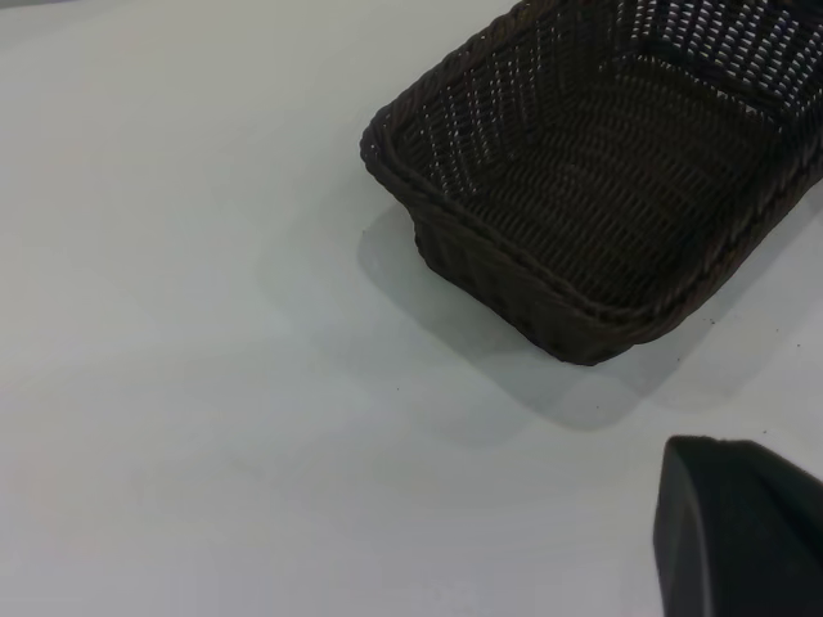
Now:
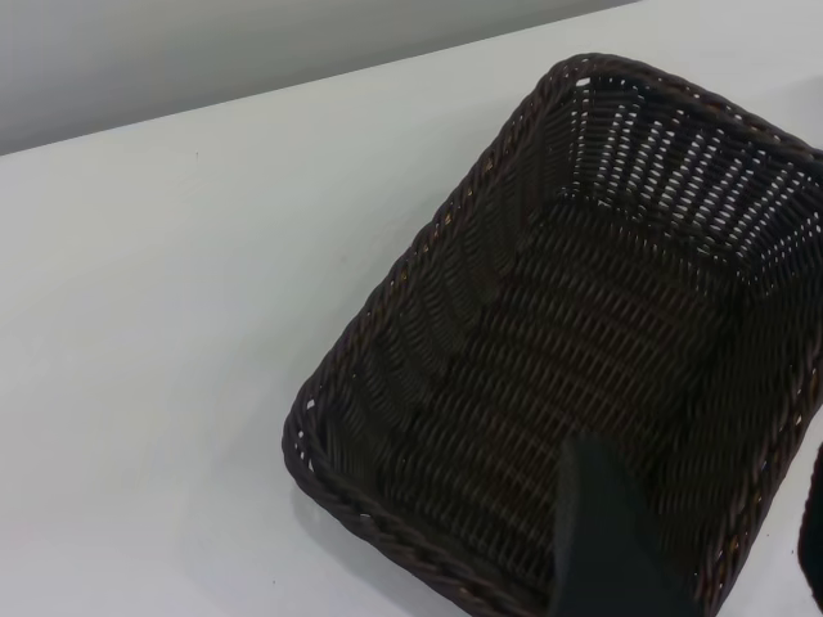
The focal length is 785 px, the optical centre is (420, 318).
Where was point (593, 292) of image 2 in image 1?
[645, 120]
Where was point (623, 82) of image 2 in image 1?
out of view
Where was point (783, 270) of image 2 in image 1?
[820, 111]
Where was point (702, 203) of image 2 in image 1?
[753, 59]
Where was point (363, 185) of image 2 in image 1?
[453, 33]
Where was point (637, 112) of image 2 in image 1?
out of view
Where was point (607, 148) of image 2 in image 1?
[673, 7]
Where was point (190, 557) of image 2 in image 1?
[259, 273]
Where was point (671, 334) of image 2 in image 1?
[711, 160]
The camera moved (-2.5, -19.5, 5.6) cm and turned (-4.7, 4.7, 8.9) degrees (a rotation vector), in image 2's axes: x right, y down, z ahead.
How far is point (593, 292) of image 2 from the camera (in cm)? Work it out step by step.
Same point in image 1: (645, 120)
Lens distortion: small
Without the rotation = (645, 120) rotated by (4.7, -4.7, -8.9) degrees = (544, 26)
Disparity in y = 26 − 292 = -266 px
Pixels from centre = 26 − 318 = -292 px
Depth = (focal length × move down − pixels from centre × move ahead) ÷ disparity = (785 × (-19.5) − (-292) × 5.6) ÷ (-266) = (-15307.5 − (-1635.2)) ÷ (-266) = -13672.3 ÷ (-266) = 51.4 cm
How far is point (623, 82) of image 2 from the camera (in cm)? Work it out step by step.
Same point in image 1: out of view, so can't triangulate
Depth ≈ 50.6 cm
